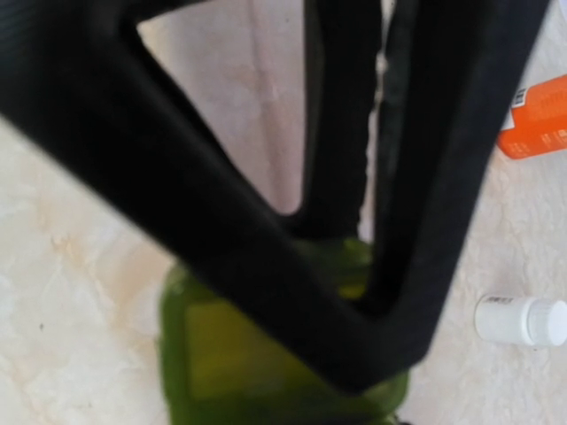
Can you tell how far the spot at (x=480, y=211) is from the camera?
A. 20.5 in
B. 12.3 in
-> B
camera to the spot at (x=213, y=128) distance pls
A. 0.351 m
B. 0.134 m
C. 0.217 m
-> C
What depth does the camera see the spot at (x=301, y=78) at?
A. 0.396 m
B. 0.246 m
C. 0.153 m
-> B
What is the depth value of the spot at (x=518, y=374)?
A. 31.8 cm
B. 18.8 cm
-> A
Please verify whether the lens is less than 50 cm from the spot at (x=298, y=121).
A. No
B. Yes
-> B
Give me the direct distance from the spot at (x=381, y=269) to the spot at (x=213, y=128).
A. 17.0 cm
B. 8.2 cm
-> A
